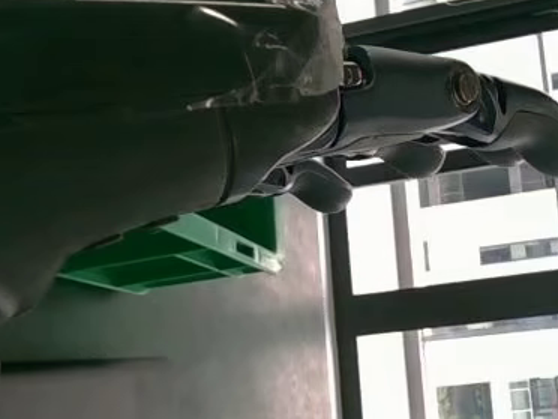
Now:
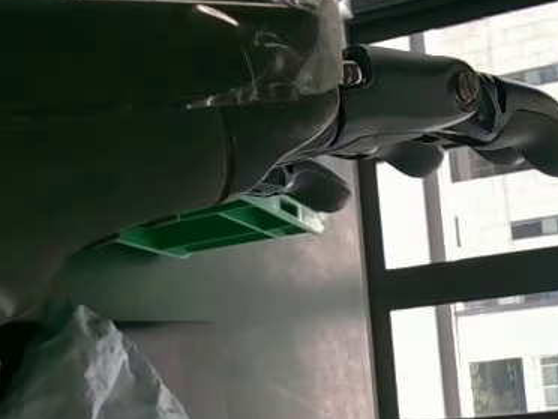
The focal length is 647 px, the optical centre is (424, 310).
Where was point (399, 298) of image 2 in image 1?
[366, 323]
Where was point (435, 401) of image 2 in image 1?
out of view
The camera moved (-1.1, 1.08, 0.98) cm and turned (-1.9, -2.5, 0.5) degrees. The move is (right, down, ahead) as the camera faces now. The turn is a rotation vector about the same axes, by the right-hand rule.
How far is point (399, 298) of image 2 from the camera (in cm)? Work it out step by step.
Match in image 1: (366, 323)
Lens distortion: small
Without the rotation = (366, 323) rotated by (1.9, 2.5, -0.5) degrees = (394, 302)
Parallax in x = 394 - 399 = -5 px, too small to triangulate
Estimated depth ≈ 196.8 cm
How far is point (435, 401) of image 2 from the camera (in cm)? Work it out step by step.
Match in image 1: out of view, so can't triangulate
Estimated depth ≈ 195.4 cm
